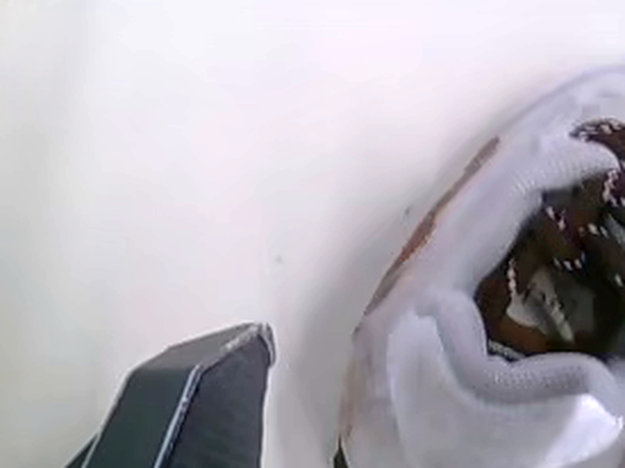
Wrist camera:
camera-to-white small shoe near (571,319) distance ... 154 mm.
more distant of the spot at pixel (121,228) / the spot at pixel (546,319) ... The spot at pixel (121,228).
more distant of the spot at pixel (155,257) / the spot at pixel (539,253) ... The spot at pixel (155,257).
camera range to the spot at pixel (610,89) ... 202 mm.
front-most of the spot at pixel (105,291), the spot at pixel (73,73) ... The spot at pixel (105,291).
